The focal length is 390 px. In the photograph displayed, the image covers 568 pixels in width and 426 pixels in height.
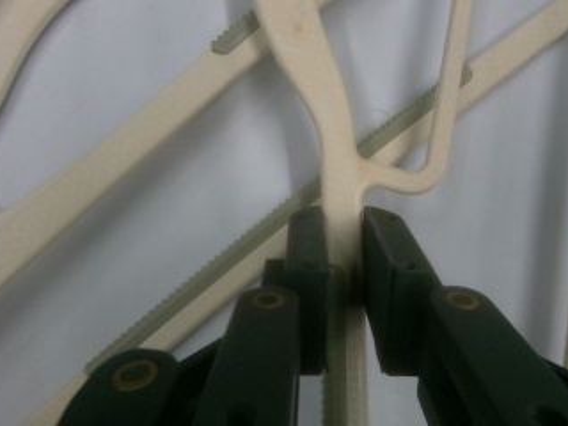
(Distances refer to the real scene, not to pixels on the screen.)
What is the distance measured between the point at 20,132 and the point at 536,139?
0.562ft

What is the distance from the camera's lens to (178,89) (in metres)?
0.127

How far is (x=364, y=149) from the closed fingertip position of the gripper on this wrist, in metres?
0.028

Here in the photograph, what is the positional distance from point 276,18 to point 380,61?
0.050 metres

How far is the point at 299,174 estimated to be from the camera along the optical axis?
0.126m

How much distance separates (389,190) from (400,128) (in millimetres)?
37

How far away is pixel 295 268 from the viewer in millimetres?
72

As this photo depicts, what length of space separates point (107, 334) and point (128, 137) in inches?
2.41

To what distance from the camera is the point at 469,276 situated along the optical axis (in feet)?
0.405

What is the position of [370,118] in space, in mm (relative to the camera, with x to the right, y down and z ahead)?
(29, -32, 129)

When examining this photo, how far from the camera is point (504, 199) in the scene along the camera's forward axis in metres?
0.126

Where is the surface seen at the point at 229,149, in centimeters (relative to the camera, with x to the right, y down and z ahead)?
(-1.7, -2.0, 12.7)

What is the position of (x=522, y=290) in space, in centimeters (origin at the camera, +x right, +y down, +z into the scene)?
(7.9, 2.6, 12.3)

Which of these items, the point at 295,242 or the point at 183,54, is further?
the point at 183,54

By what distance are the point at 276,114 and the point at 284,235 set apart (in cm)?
4.0

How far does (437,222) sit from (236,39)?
90 millimetres

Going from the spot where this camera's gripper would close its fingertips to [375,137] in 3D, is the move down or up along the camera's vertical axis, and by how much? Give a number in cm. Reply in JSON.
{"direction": "up", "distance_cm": 3.2}

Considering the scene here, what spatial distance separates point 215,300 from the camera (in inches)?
4.63

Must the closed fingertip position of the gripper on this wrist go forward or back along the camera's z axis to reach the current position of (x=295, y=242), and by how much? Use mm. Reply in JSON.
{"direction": "back", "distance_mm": 30}

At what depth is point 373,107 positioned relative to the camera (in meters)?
0.129

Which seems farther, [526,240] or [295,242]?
[526,240]

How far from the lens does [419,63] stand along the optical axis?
5.17 inches

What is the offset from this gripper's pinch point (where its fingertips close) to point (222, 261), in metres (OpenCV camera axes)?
(-0.034, 0.009, 0.011)

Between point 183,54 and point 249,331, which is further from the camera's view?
point 183,54

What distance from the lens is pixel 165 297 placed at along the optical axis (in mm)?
121

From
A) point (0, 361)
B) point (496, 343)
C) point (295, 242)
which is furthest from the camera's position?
point (0, 361)

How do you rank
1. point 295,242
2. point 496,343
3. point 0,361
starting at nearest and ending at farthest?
1. point 496,343
2. point 295,242
3. point 0,361
